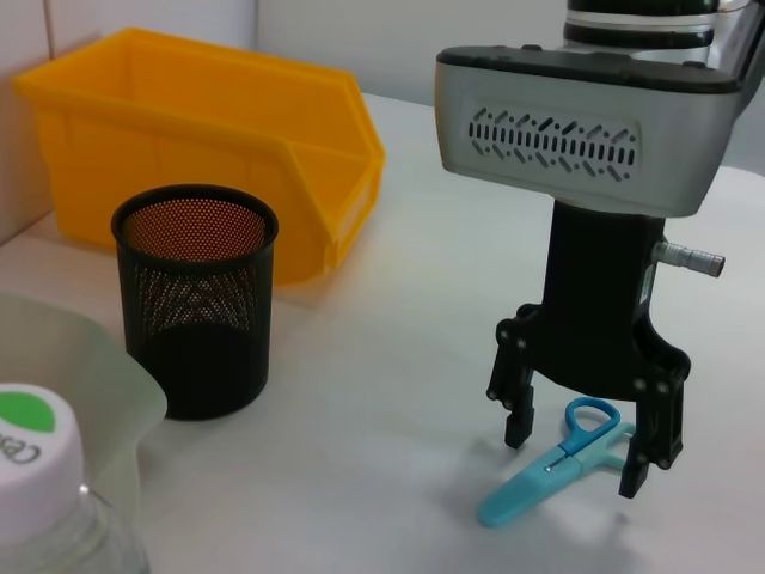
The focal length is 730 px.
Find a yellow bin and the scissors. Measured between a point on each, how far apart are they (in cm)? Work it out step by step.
Yellow bin: at (193, 144), depth ≈ 45.2 cm
Scissors: at (552, 464), depth ≈ 39.4 cm
Difference in the image plane ≈ 27.8 cm
Depth difference = 45.2 − 39.4 = 5.8 cm
Total distance = √(difference in the image plane² + depth difference²) = √(27.8² + 5.8²) = 28.4 cm
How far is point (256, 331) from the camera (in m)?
0.39
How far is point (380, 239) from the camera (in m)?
0.58
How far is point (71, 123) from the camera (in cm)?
46.9
